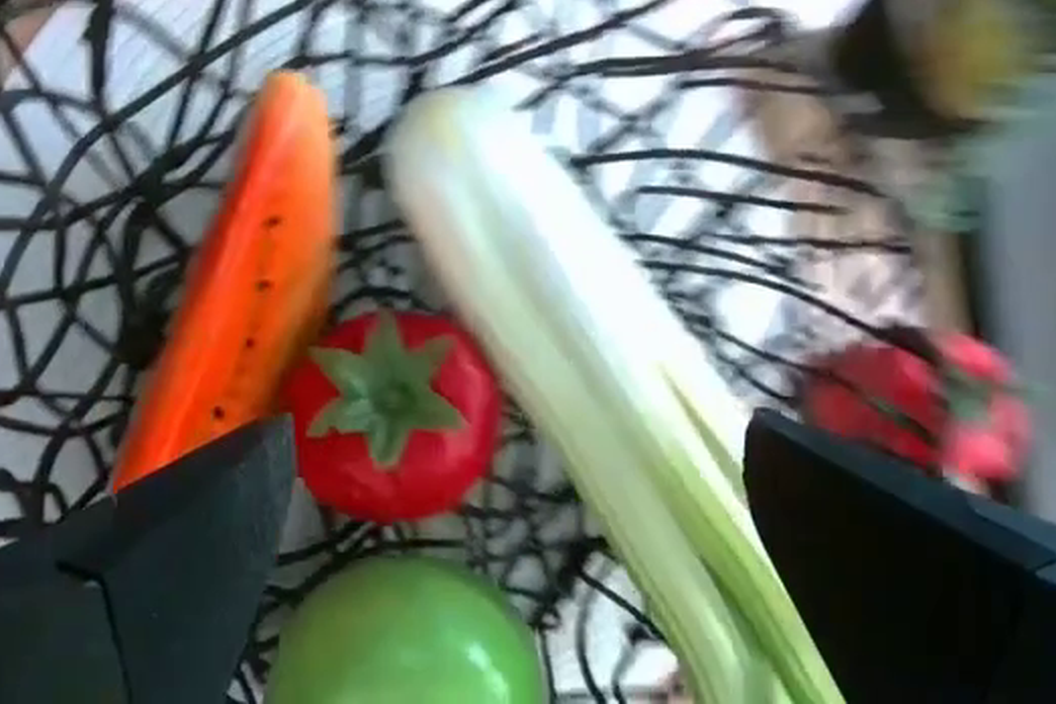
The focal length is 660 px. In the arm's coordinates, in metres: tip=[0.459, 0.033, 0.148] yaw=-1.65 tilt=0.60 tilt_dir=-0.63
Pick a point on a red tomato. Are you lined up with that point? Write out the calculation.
Red tomato: at (389, 413)
Where the gripper would land if it went straight down: (411, 445)
Error right in the picture ≈ -0.006 m
Error up in the picture ≈ 0.009 m
Picture right, in the arm's axes = (cos(yaw), sin(yaw)) = (cos(-1.65), sin(-1.65)) = (-0.079, -0.997)
Picture up, in the arm's axes = (-sin(yaw), cos(yaw)) = (0.997, -0.079)
Move = error right × picture right + error up × picture up = -0.006 × (-0.079, -0.997) + 0.009 × (0.997, -0.079) = (0.009, 0.005) m
Target = tip + move = (0.459, 0.033) + (0.009, 0.005) = (0.468, 0.038) m
Length of the move = √(0.009² + 0.005²) = 0.010 m
Lined up (within 0.02 m)? 0.010 < 0.02, so yes
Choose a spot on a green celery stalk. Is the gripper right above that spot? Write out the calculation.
Green celery stalk: at (595, 361)
Where the gripper would land if it went straight down: (411, 445)
Error right in the picture ≈ 0.046 m
Error up in the picture ≈ 0.024 m
Picture right, in the arm's axes = (cos(yaw), sin(yaw)) = (cos(-1.65), sin(-1.65)) = (-0.079, -0.997)
Picture up, in the arm's axes = (-sin(yaw), cos(yaw)) = (0.997, -0.079)
Move = error right × picture right + error up × picture up = 0.046 × (-0.079, -0.997) + 0.024 × (0.997, -0.079) = (0.020, -0.048) m
Target = tip + move = (0.459, 0.033) + (0.020, -0.048) = (0.479, -0.015) m
Length of the move = √(0.020² + (-0.048)²) = 0.052 m
Lined up (within 0.02 m)? 0.052 ≥ 0.02, so no
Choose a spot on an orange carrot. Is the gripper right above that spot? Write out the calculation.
Orange carrot: at (231, 280)
Where the gripper would land if it went straight down: (411, 445)
Error right in the picture ≈ -0.049 m
Error up in the picture ≈ 0.042 m
Picture right, in the arm's axes = (cos(yaw), sin(yaw)) = (cos(-1.65), sin(-1.65)) = (-0.079, -0.997)
Picture up, in the arm's axes = (-sin(yaw), cos(yaw)) = (0.997, -0.079)
Move = error right × picture right + error up × picture up = -0.049 × (-0.079, -0.997) + 0.042 × (0.997, -0.079) = (0.046, 0.046) m
Target = tip + move = (0.459, 0.033) + (0.046, 0.046) = (0.505, 0.079) m
Length of the move = √(0.046² + 0.046²) = 0.065 m
Lined up (within 0.02 m)? 0.065 ≥ 0.02, so no
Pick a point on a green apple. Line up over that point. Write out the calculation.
Green apple: at (413, 634)
Where the gripper would land if it went straight down: (411, 445)
Error right in the picture ≈ 0.002 m
Error up in the picture ≈ -0.051 m
Picture right, in the arm's axes = (cos(yaw), sin(yaw)) = (cos(-1.65), sin(-1.65)) = (-0.079, -0.997)
Picture up, in the arm's axes = (-sin(yaw), cos(yaw)) = (0.997, -0.079)
Move = error right × picture right + error up × picture up = 0.002 × (-0.079, -0.997) + (-0.051) × (0.997, -0.079) = (-0.051, 0.002) m
Target = tip + move = (0.459, 0.033) + (-0.051, 0.002) = (0.408, 0.035) m
Length of the move = √((-0.051)² + 0.002²) = 0.051 m
Already lined up (within 0.02 m)? 0.051 ≥ 0.02, so no
